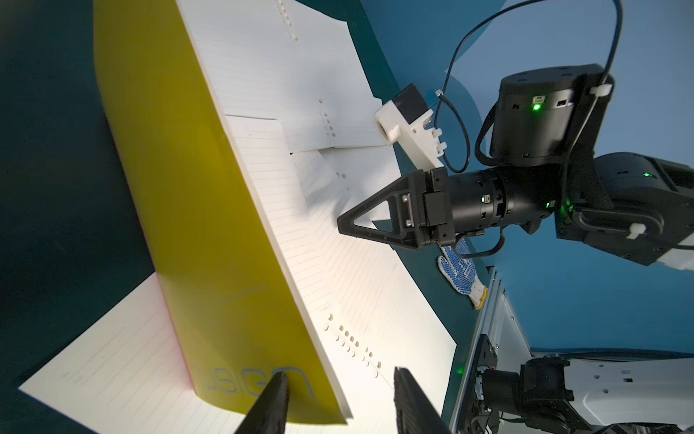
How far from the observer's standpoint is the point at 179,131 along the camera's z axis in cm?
9.7

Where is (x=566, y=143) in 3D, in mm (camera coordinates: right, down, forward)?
(173, -62, 188)

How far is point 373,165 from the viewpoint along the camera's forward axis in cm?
37.4

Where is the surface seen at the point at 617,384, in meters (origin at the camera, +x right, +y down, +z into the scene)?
(0.355, 0.187, 0.312)

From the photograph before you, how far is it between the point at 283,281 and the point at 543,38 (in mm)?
595

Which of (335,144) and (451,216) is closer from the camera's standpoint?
(451,216)

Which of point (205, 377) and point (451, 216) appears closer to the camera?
point (205, 377)

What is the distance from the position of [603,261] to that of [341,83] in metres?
0.62

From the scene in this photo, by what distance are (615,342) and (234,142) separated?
2.878 feet

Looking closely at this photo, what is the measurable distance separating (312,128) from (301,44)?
119 mm

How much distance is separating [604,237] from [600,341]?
0.62 meters

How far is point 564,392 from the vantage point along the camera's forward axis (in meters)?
0.34

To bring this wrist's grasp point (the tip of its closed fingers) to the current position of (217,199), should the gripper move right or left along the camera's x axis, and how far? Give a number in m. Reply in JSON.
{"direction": "left", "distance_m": 0.047}

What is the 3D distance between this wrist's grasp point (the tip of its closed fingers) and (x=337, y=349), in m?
0.18

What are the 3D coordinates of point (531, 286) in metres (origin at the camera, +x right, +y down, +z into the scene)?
(0.467, 0.135, 0.604)

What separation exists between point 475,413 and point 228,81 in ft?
1.83

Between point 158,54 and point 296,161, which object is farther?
point 296,161

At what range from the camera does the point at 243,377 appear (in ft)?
0.37

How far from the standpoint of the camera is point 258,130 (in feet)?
0.84

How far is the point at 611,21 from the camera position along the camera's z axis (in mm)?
375

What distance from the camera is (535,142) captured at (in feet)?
0.65

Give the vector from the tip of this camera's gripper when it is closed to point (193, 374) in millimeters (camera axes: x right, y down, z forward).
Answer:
(-107, 46, 77)

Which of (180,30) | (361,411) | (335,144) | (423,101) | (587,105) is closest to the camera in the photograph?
(180,30)

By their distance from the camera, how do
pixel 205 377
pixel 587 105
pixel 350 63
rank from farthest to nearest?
pixel 350 63, pixel 587 105, pixel 205 377

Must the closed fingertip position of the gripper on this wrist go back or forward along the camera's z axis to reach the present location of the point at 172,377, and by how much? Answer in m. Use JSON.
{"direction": "forward", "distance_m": 0.076}

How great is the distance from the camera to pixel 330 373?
75 millimetres

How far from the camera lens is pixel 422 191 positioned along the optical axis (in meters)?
0.21
